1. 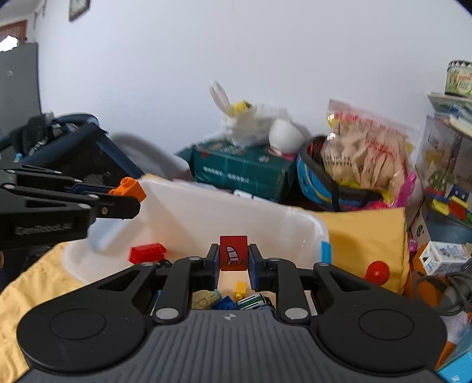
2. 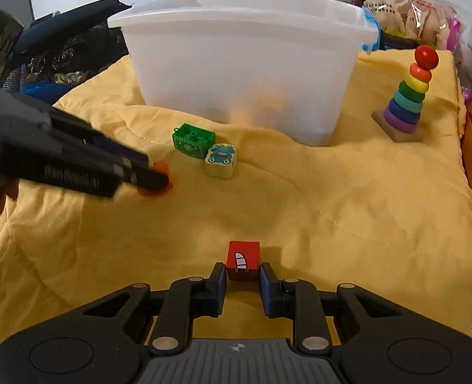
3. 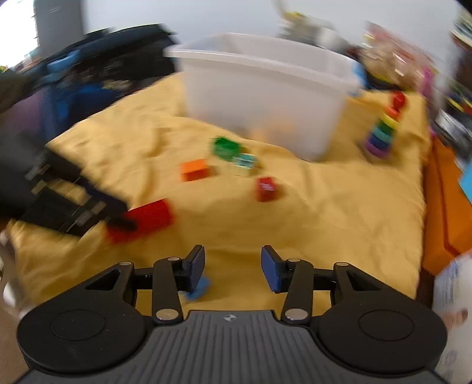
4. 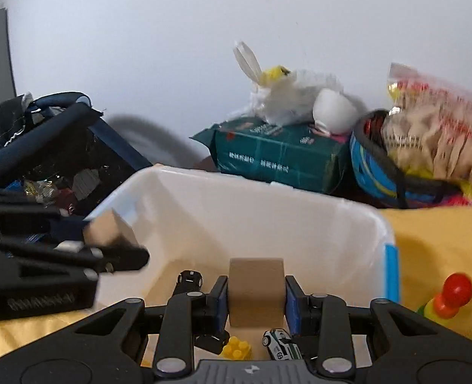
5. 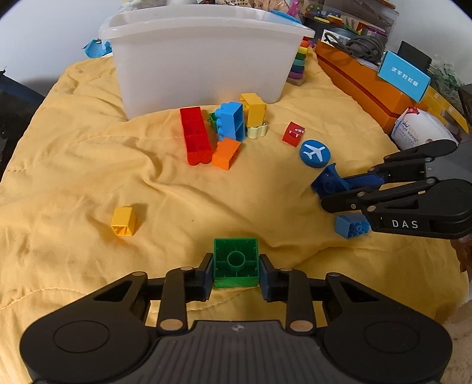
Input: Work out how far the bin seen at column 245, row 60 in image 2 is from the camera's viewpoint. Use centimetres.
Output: 20.3 cm
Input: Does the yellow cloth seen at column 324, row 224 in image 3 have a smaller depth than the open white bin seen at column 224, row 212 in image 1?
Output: Yes
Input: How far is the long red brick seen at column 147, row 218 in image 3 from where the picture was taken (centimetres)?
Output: 20.2 cm
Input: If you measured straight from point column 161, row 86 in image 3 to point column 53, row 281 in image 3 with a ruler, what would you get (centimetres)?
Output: 44.3 cm
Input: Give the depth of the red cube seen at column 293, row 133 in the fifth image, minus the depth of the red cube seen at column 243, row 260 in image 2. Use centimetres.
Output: 9.9 cm
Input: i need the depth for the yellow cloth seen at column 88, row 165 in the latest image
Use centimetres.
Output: 18.8 cm
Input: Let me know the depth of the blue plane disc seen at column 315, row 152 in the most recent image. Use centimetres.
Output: 23.5 cm
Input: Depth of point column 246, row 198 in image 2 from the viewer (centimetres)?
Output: 20.1 cm
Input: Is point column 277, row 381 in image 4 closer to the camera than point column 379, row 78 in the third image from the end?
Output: Yes
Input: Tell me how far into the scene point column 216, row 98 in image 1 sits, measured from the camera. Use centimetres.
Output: 42.4 cm
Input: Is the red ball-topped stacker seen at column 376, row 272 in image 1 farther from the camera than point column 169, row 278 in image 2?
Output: Yes
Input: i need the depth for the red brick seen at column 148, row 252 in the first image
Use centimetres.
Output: 30.8 cm
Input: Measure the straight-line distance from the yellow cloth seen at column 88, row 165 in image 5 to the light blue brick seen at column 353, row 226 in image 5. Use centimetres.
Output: 26.1 cm
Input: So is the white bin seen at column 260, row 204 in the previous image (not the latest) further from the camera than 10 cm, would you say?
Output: Yes
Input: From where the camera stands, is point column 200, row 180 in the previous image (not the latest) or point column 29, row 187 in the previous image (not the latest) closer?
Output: Point column 200, row 180 in the previous image (not the latest)
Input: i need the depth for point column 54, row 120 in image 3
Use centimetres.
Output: 36.9 cm
